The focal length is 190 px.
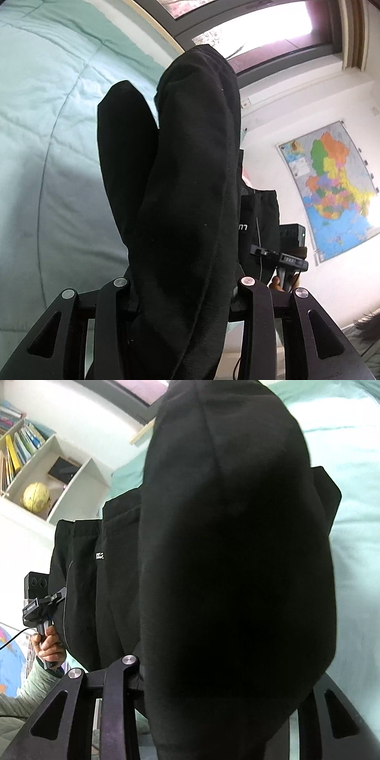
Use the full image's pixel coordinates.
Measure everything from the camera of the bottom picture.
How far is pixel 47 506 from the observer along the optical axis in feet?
2.700

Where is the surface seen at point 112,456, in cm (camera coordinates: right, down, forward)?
(-54.1, -78.7, 103.1)

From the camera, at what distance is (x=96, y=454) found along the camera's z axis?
3.288 feet

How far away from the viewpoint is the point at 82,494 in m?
1.178

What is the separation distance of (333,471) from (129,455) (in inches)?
46.05

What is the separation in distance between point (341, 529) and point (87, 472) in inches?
62.86

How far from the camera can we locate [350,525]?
0.717ft

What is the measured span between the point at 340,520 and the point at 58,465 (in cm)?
152.4

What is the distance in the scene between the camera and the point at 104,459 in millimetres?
1058

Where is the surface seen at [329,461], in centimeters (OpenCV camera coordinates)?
(30.4, -24.3, 26.9)

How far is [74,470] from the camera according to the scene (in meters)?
1.011

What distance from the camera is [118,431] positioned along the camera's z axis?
83.7cm

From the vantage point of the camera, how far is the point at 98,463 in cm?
109.2
